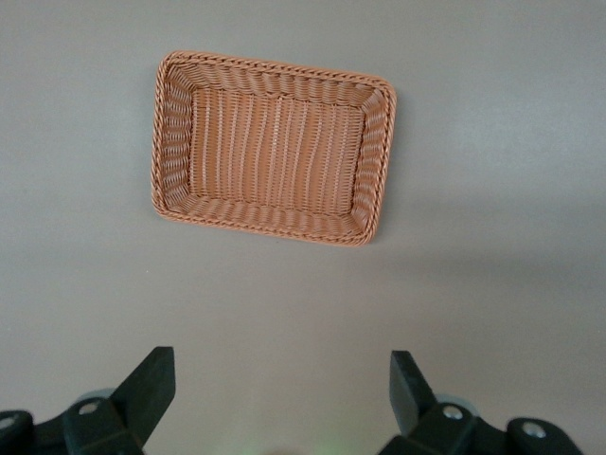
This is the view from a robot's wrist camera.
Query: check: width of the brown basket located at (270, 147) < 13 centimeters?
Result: No
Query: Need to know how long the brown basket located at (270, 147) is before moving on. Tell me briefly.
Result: Roughly 34.5 centimeters.
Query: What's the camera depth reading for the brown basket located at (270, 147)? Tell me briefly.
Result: Roughly 59.1 centimeters from the viewpoint.
